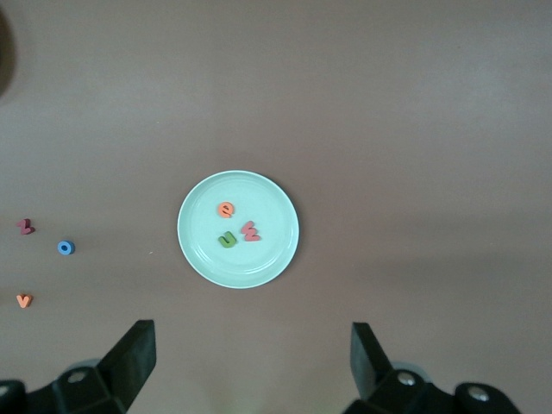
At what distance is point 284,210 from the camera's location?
547 millimetres

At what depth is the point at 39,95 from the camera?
0.545 m

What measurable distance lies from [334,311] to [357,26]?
1.528 feet

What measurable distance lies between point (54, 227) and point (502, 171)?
2.502ft

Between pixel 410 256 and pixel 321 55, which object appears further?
pixel 410 256

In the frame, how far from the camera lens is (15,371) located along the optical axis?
0.651m

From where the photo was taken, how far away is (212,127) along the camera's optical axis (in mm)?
539

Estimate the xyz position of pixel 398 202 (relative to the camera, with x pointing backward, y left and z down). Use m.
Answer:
(-0.545, -0.197, -0.010)

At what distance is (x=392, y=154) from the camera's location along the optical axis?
53.2 centimetres

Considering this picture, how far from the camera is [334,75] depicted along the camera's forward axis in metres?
0.513

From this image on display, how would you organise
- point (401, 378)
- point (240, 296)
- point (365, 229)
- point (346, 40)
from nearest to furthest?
point (401, 378) → point (346, 40) → point (365, 229) → point (240, 296)

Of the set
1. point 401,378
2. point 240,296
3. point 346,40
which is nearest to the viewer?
point 401,378

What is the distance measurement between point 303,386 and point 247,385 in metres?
0.106

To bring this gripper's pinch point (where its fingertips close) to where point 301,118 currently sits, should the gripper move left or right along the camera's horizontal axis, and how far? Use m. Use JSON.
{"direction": "right", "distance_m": 0.048}

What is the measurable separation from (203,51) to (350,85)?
23.4 centimetres

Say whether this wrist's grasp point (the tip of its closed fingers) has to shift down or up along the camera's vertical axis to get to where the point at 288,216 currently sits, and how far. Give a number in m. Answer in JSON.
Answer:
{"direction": "up", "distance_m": 0.047}

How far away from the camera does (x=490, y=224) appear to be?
1.784ft

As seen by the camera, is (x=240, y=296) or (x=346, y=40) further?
(x=240, y=296)

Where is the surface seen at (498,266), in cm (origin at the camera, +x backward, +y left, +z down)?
(-55.6, -37.1, 9.9)

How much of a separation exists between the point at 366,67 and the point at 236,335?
0.504 m

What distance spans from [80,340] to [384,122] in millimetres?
675

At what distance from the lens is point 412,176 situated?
21.10 inches

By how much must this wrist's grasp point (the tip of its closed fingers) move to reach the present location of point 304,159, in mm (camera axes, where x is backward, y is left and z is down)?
(-377, -54, -139)

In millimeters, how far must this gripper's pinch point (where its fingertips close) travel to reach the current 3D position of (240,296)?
443

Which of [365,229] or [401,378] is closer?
[401,378]

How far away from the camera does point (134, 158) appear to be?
55.6 centimetres

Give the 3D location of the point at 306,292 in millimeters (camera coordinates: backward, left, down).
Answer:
(-585, -50, 148)
